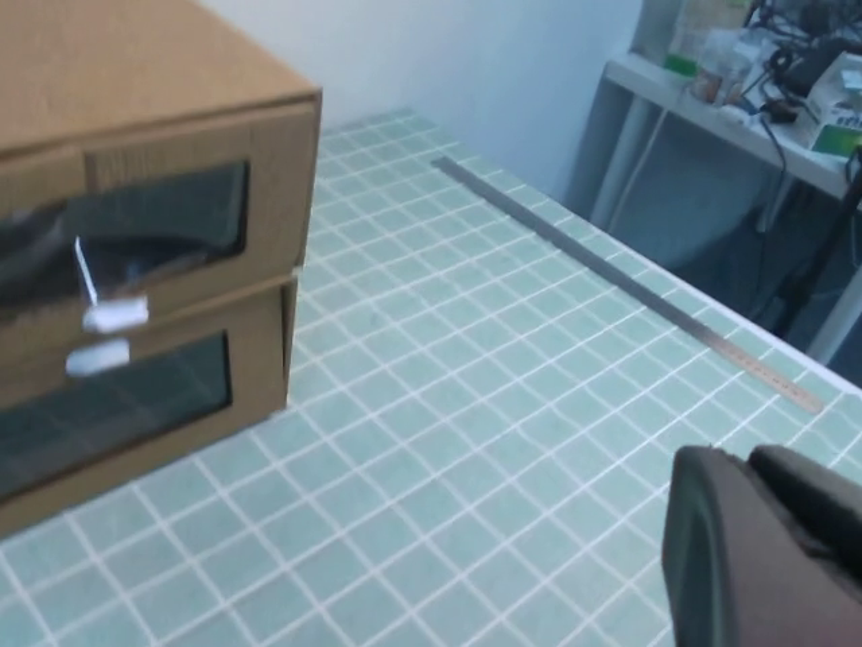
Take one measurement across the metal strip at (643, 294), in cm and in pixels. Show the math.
Real size ≈ 51.0 cm
Edge pixels: (436, 159), (821, 410)
Size in the image = √((821 − 436)² + (410 − 159)²) = 460 px
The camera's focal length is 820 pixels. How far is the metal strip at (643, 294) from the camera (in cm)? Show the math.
Distance from the camera = focal length × real size ÷ size in the image = 820 × 51.0 ÷ 460 = 90.9 cm
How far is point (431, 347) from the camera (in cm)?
74.8
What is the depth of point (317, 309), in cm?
76.3
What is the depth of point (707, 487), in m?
0.10
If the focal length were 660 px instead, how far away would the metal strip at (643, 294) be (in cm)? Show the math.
Distance from the camera = focal length × real size ÷ size in the image = 660 × 51.0 ÷ 460 = 73.2 cm
